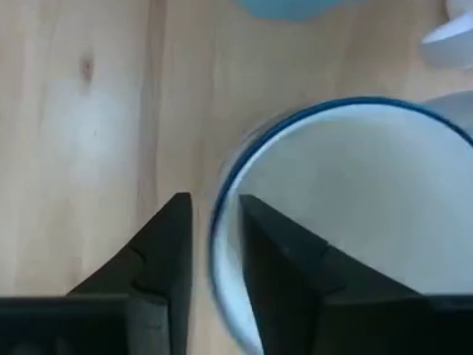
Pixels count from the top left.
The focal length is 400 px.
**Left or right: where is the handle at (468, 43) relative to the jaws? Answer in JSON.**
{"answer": "right"}

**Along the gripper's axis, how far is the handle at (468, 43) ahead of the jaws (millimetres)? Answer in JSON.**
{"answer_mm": 51}

